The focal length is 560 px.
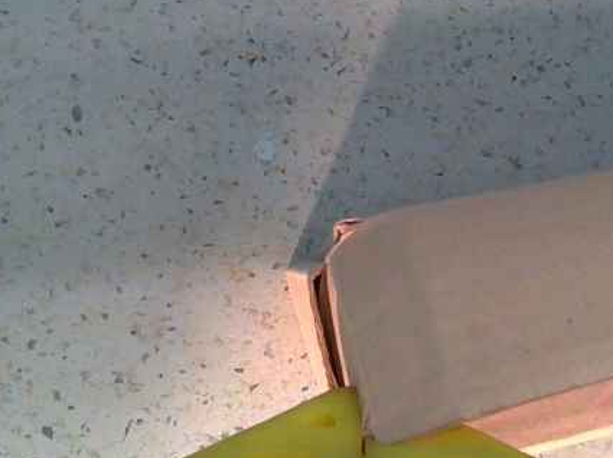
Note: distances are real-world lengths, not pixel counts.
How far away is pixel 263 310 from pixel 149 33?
0.341 ft

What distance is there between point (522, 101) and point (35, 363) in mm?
195

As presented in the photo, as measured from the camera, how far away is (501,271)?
0.306 feet

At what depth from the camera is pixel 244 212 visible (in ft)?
0.65

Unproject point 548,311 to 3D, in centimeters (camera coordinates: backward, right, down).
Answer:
(-8.8, 3.9, 1.4)

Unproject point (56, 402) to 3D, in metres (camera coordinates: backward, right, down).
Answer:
(-0.191, -0.081, 0.057)

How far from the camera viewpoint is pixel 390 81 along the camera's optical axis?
0.668ft

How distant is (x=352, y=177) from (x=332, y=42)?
0.164 feet

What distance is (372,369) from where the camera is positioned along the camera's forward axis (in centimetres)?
8.6

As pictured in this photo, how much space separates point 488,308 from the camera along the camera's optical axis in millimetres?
89

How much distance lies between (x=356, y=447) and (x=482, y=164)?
15.4 cm

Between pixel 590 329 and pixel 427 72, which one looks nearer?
pixel 590 329

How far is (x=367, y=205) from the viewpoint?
0.657ft

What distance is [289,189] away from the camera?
0.653ft

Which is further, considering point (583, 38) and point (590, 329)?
point (583, 38)

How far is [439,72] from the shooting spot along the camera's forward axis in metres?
0.20

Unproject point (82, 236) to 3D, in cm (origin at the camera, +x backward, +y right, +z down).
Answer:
(-19.4, -7.4, 0.3)

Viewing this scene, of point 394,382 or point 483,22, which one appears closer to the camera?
point 394,382

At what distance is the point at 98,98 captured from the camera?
196mm

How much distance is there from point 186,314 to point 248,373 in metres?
0.03

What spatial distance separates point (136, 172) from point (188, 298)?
47 millimetres
